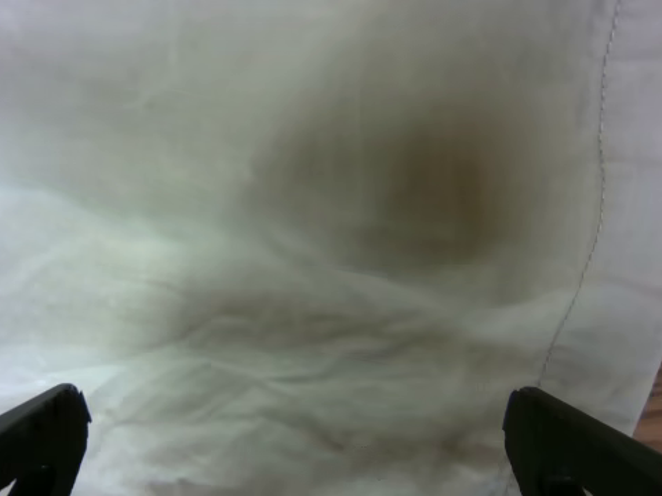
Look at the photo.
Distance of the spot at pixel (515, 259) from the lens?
13.3 centimeters
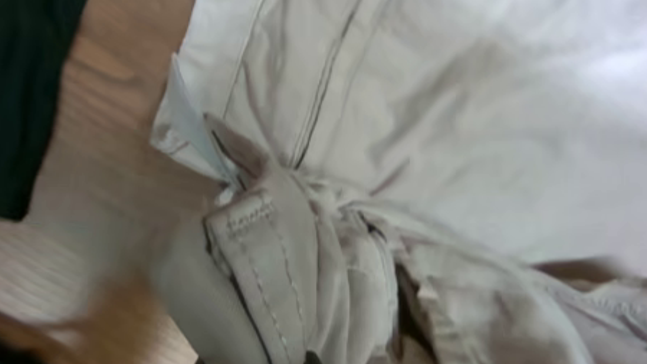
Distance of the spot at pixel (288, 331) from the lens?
8.5 centimeters
